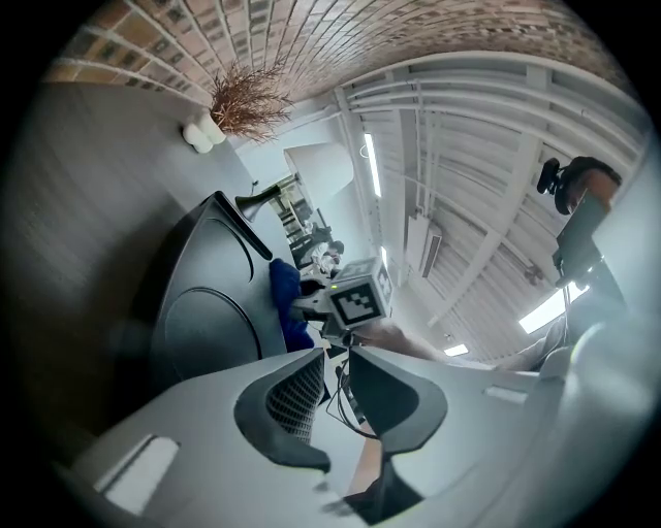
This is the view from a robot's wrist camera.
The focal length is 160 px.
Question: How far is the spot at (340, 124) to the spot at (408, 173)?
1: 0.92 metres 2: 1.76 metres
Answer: 2

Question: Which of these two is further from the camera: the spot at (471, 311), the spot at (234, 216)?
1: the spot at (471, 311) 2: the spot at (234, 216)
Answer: 1

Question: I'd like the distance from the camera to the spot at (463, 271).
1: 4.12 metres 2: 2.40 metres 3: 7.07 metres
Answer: 2

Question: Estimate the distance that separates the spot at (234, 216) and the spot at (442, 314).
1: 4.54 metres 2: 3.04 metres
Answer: 1

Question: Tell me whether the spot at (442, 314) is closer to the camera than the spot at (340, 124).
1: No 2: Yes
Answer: 1

